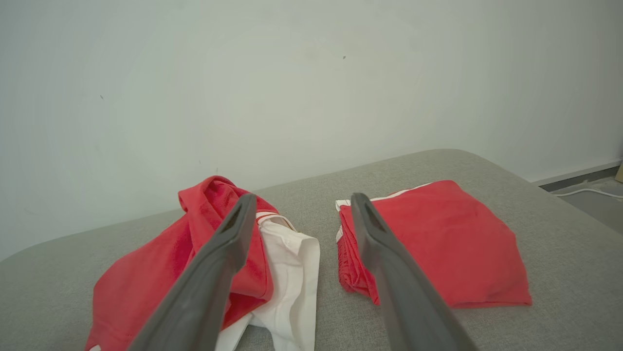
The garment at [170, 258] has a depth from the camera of 235 millimetres.
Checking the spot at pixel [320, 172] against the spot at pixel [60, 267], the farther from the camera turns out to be the spot at pixel [320, 172].
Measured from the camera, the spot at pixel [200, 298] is 61 millimetres away.
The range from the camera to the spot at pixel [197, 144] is 595 millimetres.
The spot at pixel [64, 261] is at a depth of 388 millimetres.
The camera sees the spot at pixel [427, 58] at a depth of 547 millimetres.
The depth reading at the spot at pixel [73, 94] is 523 millimetres.
